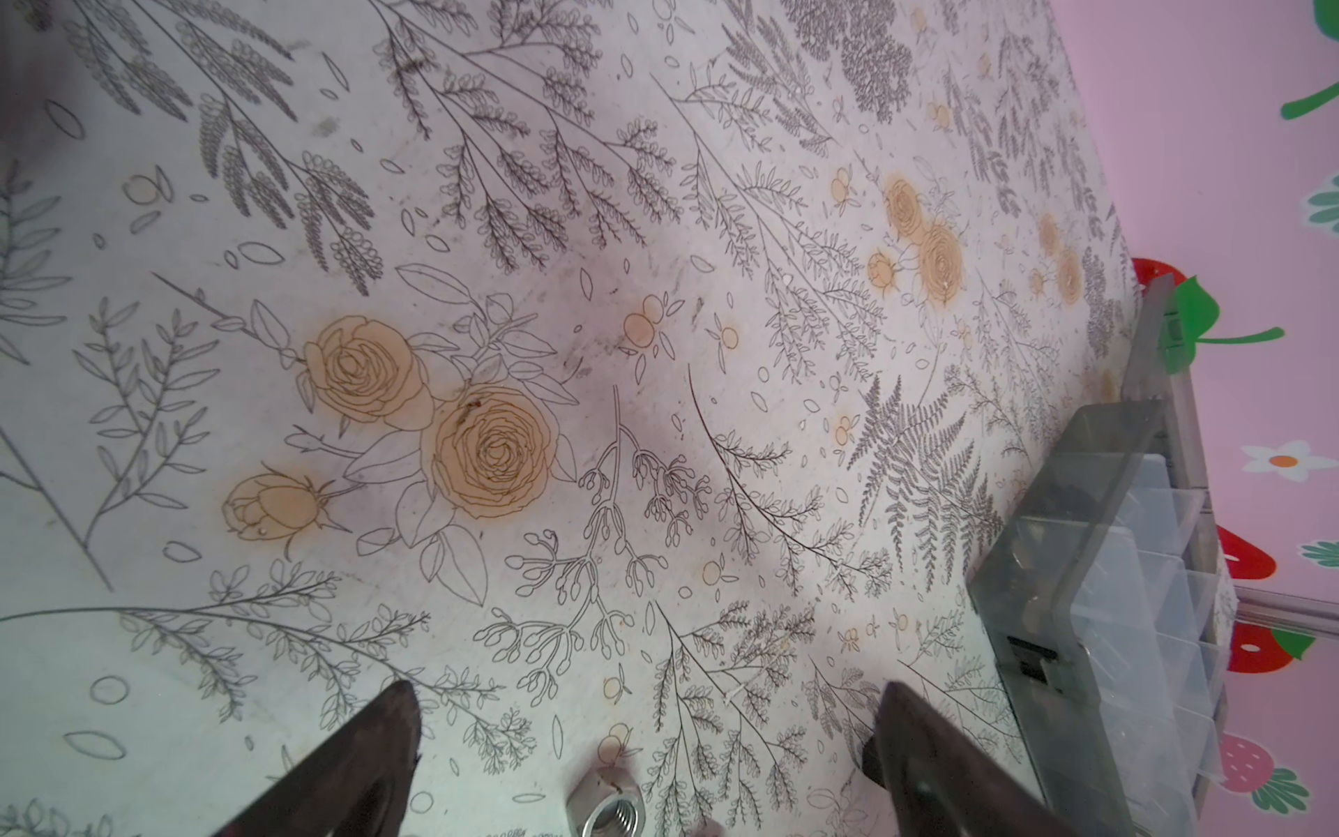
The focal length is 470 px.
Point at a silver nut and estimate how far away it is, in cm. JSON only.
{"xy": [607, 812], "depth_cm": 16.4}
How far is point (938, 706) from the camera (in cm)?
27.2
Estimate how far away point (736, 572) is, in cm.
19.8
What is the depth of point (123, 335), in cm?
10.8
